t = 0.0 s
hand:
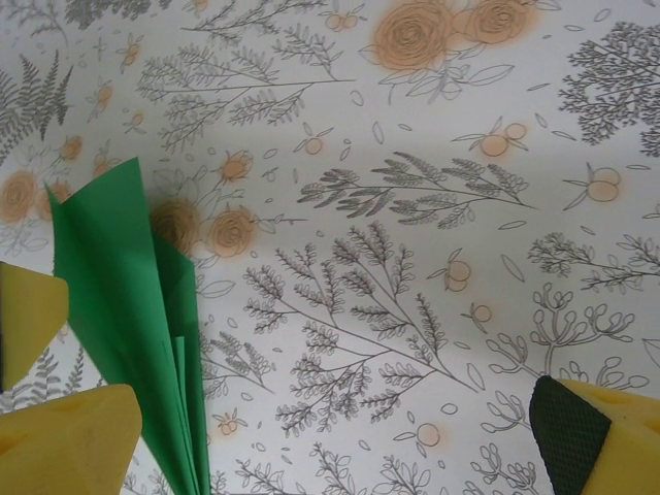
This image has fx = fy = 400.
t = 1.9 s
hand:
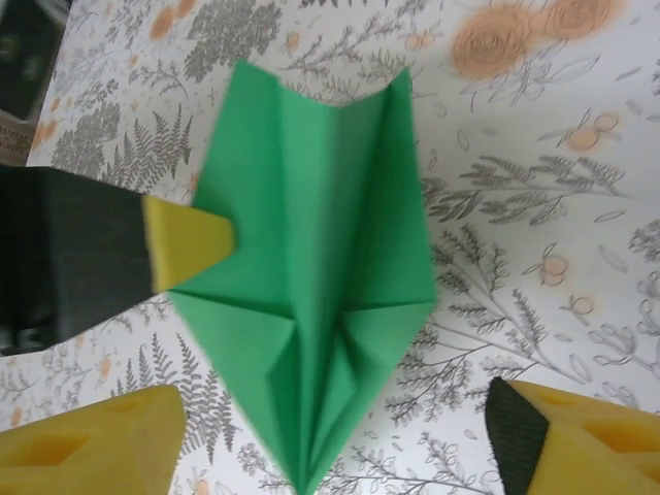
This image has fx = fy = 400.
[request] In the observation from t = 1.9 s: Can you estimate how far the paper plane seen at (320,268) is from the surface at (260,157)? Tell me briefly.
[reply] Looks like 6 centimetres.
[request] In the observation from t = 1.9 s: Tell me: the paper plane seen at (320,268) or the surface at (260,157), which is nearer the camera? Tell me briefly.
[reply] The paper plane seen at (320,268) is nearer.
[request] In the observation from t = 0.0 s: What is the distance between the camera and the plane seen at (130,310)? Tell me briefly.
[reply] It's roughly 21 centimetres from the lens.
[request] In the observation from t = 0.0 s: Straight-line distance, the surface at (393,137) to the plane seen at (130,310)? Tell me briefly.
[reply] About 16 centimetres, straight-line.
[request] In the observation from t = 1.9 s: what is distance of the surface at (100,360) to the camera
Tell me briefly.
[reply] Somewhere near 36 centimetres.
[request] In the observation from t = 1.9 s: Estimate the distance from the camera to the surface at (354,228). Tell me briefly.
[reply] 15 centimetres from the camera.
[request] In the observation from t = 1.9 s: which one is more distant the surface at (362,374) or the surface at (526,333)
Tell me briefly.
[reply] The surface at (526,333) is the more distant one.
